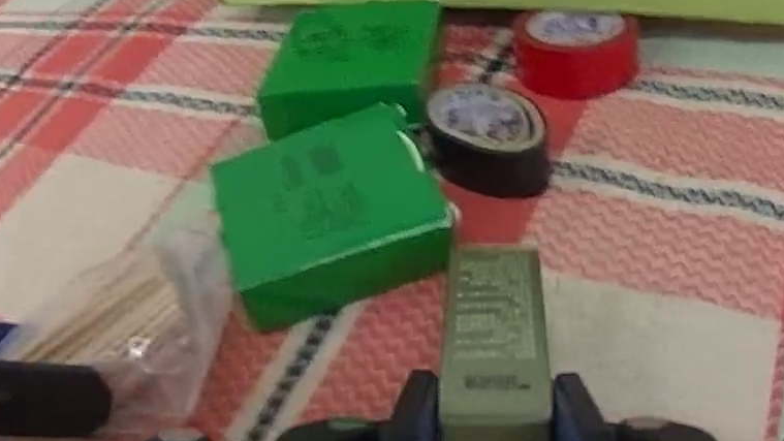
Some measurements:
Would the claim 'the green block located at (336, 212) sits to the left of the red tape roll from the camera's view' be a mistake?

No.

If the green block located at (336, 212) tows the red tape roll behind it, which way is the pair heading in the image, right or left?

Left.

